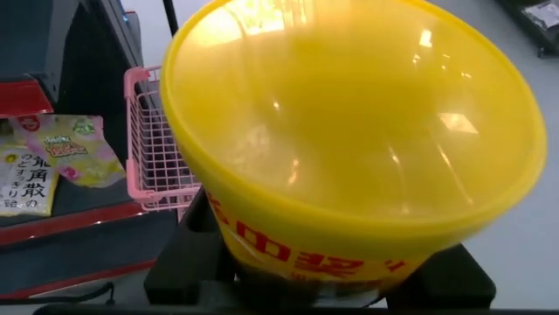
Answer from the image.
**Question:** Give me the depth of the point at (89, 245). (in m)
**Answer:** 1.003 metres, roughly.

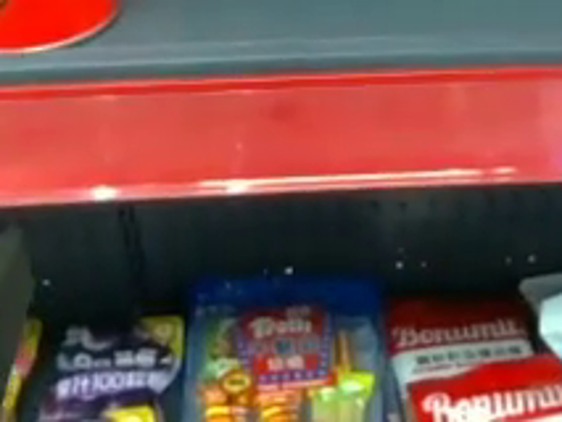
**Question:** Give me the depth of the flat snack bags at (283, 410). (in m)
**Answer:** 0.656 metres, roughly.

